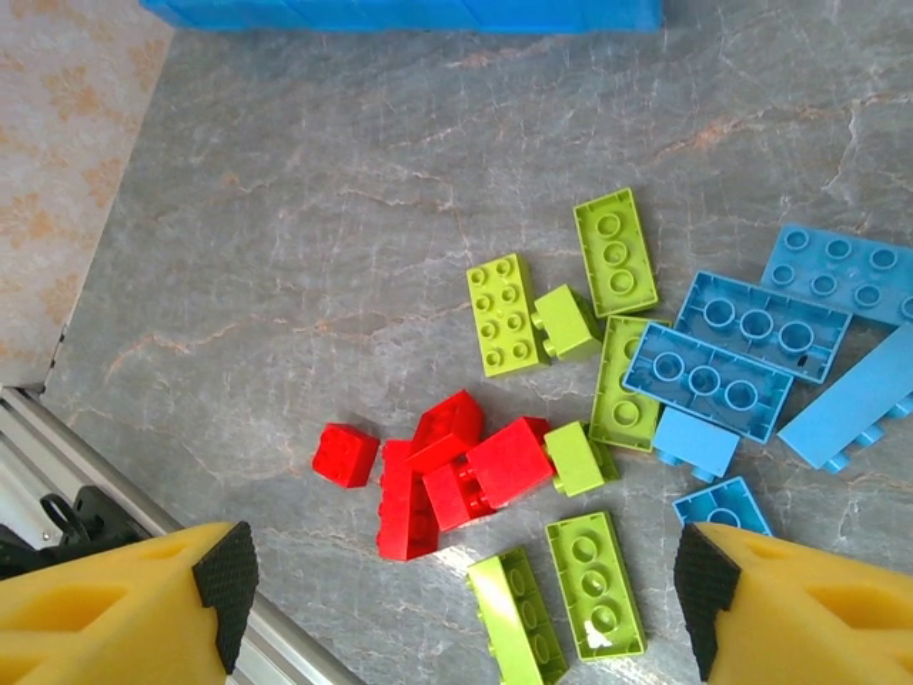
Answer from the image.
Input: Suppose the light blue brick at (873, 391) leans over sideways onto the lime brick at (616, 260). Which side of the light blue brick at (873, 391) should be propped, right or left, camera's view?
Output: Left.
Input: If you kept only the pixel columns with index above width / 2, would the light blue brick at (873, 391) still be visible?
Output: Yes.
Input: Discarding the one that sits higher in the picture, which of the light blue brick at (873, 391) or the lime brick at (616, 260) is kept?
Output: The light blue brick.
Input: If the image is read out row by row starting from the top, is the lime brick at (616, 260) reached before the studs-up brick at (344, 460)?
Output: Yes.
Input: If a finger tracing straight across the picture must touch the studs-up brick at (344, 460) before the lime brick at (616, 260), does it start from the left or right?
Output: Left.
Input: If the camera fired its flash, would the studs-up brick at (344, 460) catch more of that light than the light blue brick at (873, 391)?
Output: No.
